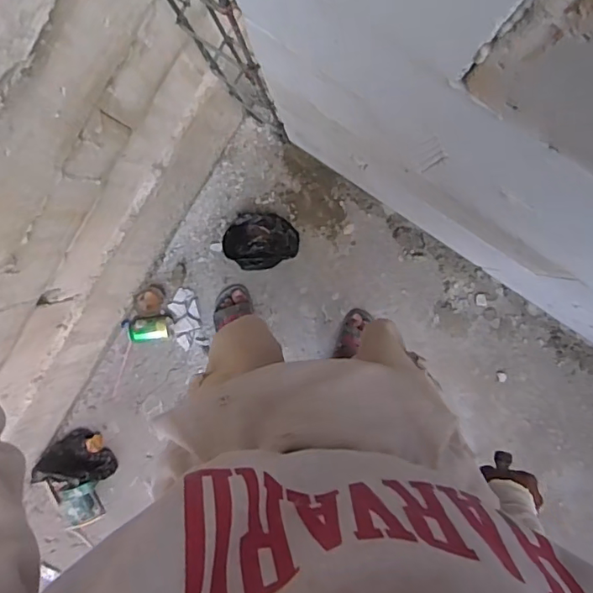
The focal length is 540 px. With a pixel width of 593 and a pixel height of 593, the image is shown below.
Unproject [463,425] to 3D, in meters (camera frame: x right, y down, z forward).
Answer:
(0.484, 0.374, 1.578)

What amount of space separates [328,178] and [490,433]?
866 millimetres

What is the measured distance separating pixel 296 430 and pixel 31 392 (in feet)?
3.30

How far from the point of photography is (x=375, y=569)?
0.26 meters

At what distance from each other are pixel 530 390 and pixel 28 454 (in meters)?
1.41

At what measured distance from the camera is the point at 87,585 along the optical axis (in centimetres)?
25.8

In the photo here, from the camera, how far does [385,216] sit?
149.6 centimetres

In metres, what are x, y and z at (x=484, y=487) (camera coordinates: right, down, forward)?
(0.194, 0.198, 0.562)

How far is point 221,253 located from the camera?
152.7 cm

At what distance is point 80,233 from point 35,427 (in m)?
0.61

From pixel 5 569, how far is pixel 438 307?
54.41 inches

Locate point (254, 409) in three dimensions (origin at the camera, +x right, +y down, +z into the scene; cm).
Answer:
(-4.3, 11.4, 54.8)

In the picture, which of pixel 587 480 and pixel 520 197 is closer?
pixel 520 197

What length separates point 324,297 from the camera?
1546 mm

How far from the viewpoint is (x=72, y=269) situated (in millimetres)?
1133

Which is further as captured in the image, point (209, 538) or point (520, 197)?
point (520, 197)

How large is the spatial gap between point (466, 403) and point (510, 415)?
5.14 inches

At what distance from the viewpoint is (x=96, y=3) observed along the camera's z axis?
676mm

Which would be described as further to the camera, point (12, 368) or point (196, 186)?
point (196, 186)

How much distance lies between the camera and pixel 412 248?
151.0cm

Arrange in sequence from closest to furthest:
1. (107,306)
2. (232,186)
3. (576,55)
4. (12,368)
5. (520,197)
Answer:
(576,55), (520,197), (12,368), (107,306), (232,186)

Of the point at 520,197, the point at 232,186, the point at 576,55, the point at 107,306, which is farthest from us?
the point at 232,186

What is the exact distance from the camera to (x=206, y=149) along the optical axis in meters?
1.38
